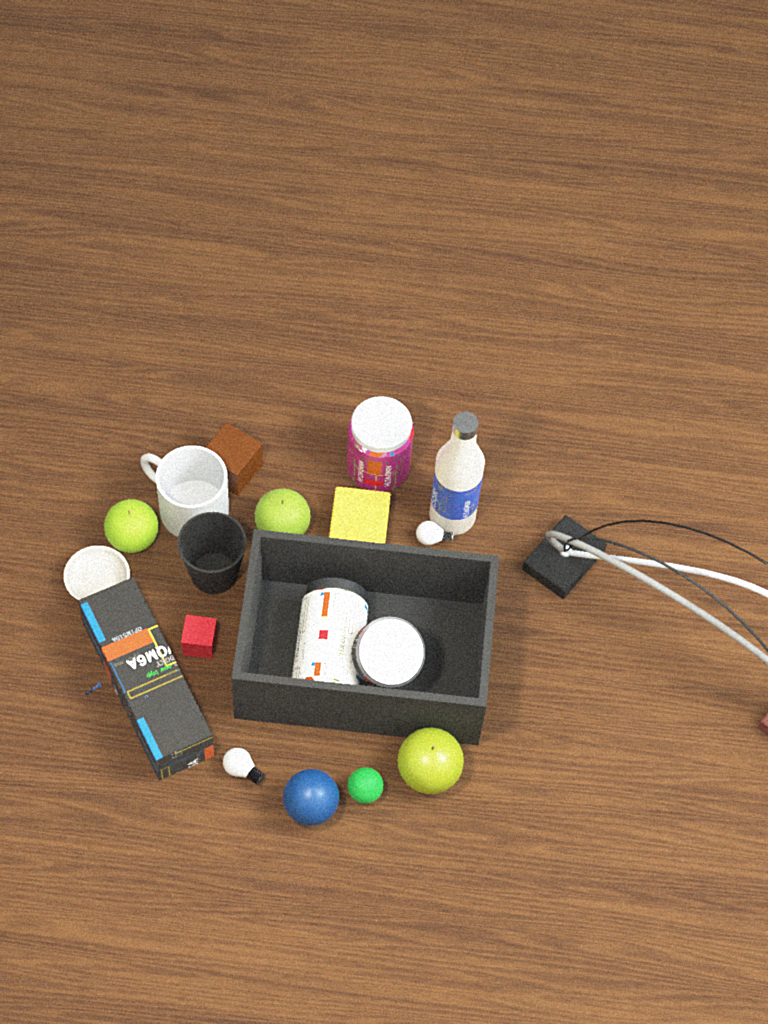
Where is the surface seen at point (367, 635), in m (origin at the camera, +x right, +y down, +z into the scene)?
(-0.020, 0.147, 2.492)

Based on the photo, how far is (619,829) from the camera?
2.502 meters

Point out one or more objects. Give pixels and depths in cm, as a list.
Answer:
- mug (188,484): 270.0 cm
- bowl (94,570): 263.5 cm

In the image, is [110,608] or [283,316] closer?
[110,608]

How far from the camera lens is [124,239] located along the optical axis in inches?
113.60

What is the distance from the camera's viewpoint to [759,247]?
9.587 feet

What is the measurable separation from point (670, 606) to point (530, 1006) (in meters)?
0.550

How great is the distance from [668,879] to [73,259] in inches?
45.69

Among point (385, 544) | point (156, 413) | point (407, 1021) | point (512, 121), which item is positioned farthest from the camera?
point (512, 121)

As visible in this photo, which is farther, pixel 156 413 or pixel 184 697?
pixel 156 413

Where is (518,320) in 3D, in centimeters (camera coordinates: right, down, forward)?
(18.3, -26.1, 284.7)

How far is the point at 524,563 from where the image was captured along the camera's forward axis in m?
2.645

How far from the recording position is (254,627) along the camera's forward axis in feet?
8.529

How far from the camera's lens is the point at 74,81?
301.5 centimetres

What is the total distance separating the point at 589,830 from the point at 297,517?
1.739 feet

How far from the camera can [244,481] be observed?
8.825ft

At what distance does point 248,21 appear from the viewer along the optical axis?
10.111ft

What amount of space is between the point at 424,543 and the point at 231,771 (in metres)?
0.394
